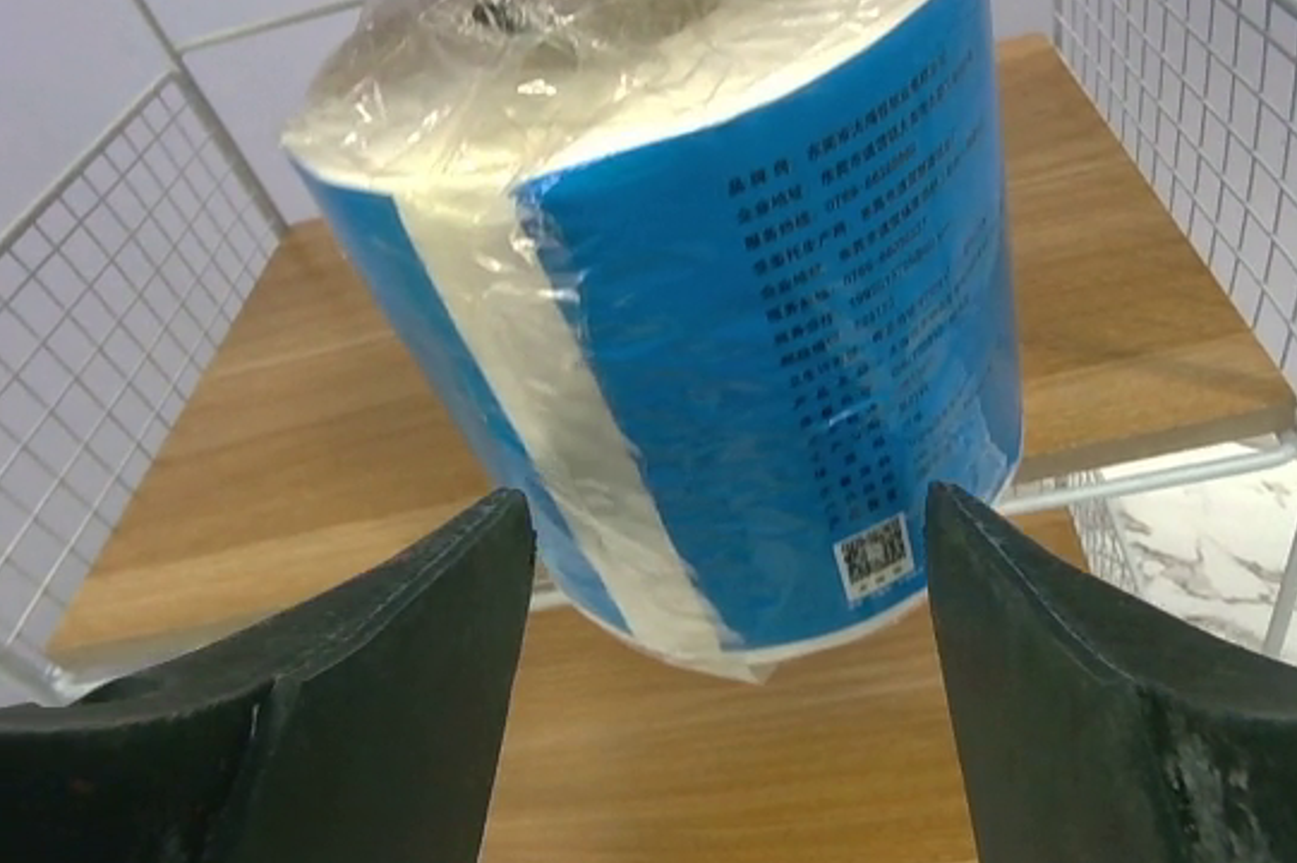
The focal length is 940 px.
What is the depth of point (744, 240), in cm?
11.4
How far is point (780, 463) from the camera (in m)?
0.137
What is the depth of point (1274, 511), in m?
0.458
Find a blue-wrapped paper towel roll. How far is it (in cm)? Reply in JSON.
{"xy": [650, 164], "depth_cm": 10.6}
